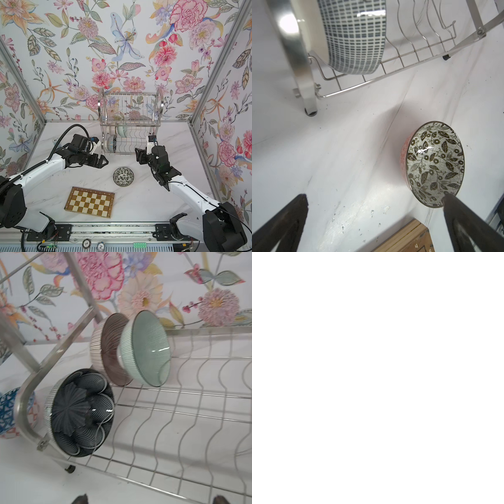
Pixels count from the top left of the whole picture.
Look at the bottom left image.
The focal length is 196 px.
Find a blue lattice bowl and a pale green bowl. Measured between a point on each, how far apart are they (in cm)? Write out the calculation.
Blue lattice bowl: at (0, 414), depth ≈ 43.1 cm
Pale green bowl: at (148, 348), depth ≈ 34.9 cm
Offset in the image plane ≈ 34.5 cm
Depth offset = 43.1 - 34.9 = 8.2 cm
Total distance = √(offset in the image plane² + depth offset²) = √(34.5² + 8.2²) = 35.5 cm
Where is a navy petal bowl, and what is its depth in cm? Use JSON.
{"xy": [82, 414], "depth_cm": 31.5}
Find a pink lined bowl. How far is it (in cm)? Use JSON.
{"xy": [108, 351], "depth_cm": 30.8}
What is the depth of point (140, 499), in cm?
27.8
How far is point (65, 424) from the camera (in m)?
0.290
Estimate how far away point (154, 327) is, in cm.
33.8
